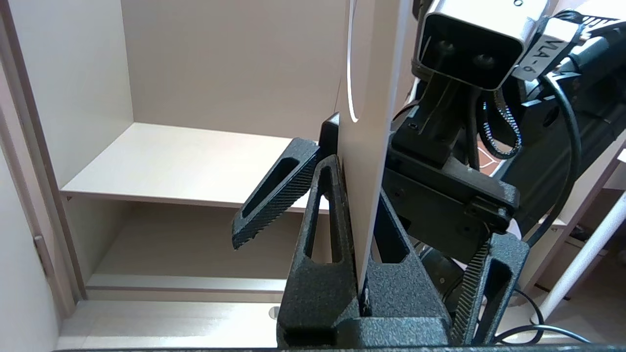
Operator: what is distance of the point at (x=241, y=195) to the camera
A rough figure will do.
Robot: 879 millimeters
